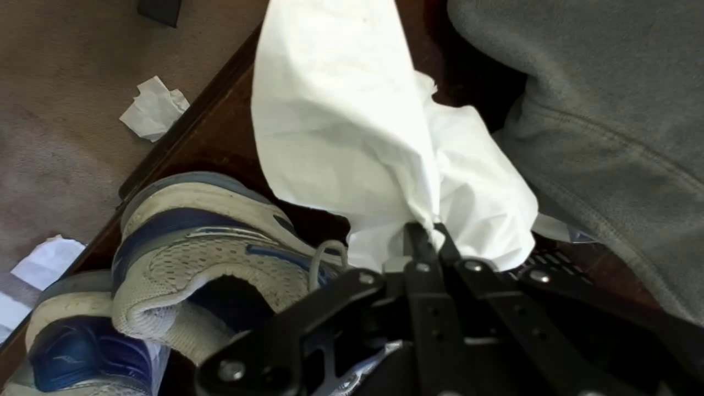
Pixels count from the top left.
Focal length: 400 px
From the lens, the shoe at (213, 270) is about 8.2 inches away.
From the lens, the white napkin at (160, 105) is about 39.9 inches away.
